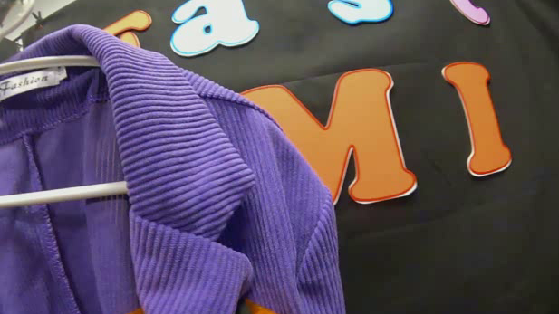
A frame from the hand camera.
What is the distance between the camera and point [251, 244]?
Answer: 135 millimeters, roughly.
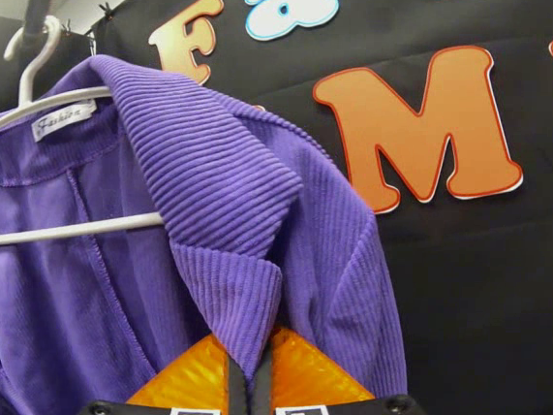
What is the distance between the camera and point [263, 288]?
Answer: 133 millimeters, roughly.
